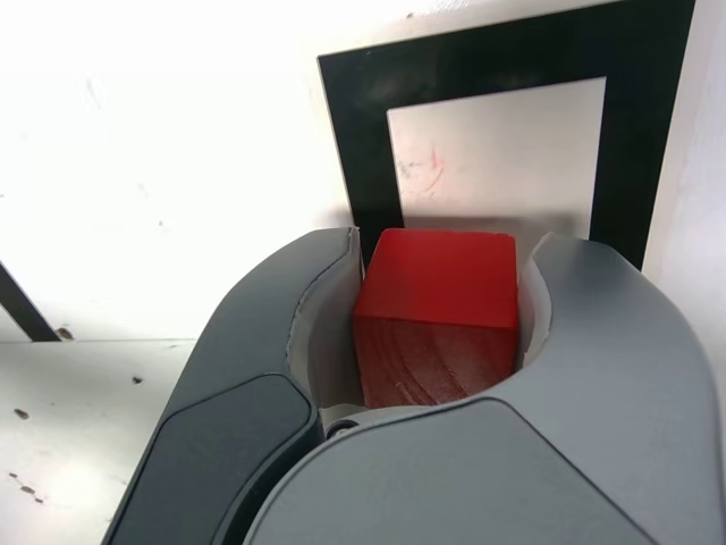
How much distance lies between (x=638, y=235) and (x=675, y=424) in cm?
10.6

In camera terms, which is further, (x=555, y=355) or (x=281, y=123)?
(x=281, y=123)

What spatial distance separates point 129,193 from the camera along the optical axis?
0.169m

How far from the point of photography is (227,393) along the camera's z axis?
73 millimetres

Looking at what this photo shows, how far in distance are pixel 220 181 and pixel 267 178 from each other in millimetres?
18

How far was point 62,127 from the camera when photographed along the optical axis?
157 mm

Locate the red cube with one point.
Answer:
[438,278]

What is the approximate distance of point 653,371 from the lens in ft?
0.211

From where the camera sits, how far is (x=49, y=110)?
0.506 feet

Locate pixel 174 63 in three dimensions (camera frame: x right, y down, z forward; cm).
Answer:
(-5.8, -6.6, 13.8)

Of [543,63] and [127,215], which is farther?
[127,215]

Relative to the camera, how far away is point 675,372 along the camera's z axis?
6.4 centimetres

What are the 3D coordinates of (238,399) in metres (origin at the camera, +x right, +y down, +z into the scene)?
(-0.020, 0.020, 0.072)

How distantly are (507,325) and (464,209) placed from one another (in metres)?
0.059

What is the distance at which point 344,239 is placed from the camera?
0.365 ft

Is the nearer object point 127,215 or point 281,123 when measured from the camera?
point 281,123

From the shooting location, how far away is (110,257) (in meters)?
0.189

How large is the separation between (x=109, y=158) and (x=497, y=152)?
0.137 metres
